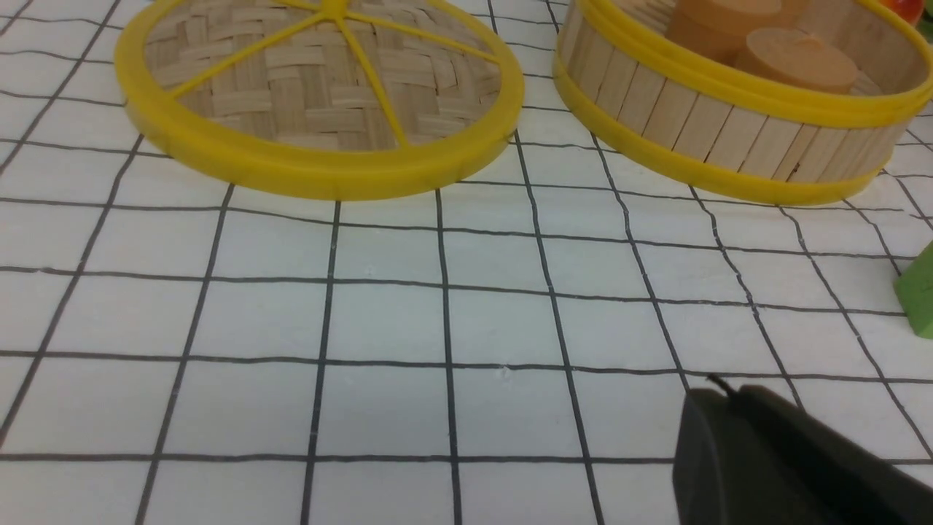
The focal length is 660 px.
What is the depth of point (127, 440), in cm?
20.8
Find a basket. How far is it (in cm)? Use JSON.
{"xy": [736, 125], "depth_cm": 33.8}
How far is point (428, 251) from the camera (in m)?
0.292
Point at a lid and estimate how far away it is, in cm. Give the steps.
Position in the image: (320, 94)
Edge pixels: (125, 100), (522, 100)
Apparent size = 522 - 125 = 397 px
Real size ≈ 19.6 cm
Depth = focal length * real size / apparent size = 660 * 19.6 / 397 = 32.6 cm
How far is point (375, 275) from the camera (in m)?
0.275
